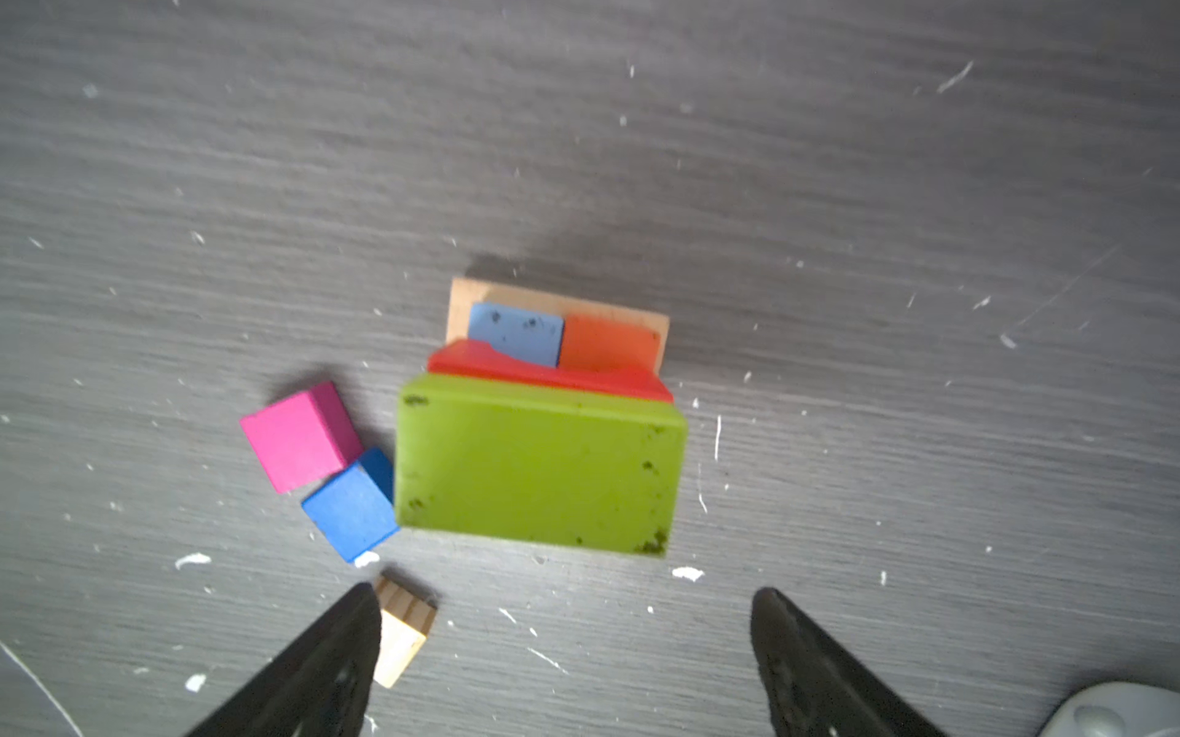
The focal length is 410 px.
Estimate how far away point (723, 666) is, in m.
0.180
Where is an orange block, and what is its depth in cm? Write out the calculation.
Location: (600, 344)
Endpoints: (561, 340), (659, 349)
Size in the image = sqrt((659 - 561)^2 + (349 - 340)^2) = 98 px
True size: about 3.0 cm
Distance from the camera = focal length * true size / size in the image = 410 * 3.0 / 98 = 12.6 cm
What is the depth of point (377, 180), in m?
0.143
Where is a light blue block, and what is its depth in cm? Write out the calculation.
Location: (522, 333)
Endpoints: (469, 324), (560, 343)
Size in the image = sqrt((560 - 469)^2 + (343 - 324)^2) = 93 px
True size: about 2.8 cm
Distance from the camera = focal length * true size / size in the image = 410 * 2.8 / 93 = 12.3 cm
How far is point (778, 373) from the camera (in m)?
0.154
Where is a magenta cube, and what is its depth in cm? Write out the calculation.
Location: (300, 433)
Endpoints: (284, 399), (322, 479)
Size in the image = sqrt((322 - 284)^2 + (479 - 399)^2) = 89 px
True size: about 3.0 cm
Distance from the camera = focal length * true size / size in the image = 410 * 3.0 / 89 = 13.8 cm
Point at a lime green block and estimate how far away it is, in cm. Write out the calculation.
Location: (522, 462)
Endpoints: (397, 447), (678, 480)
Size in the image = sqrt((678 - 397)^2 + (480 - 447)^2) = 283 px
True size: about 5.8 cm
Distance from the camera = focal length * true size / size in the image = 410 * 5.8 / 283 = 8.4 cm
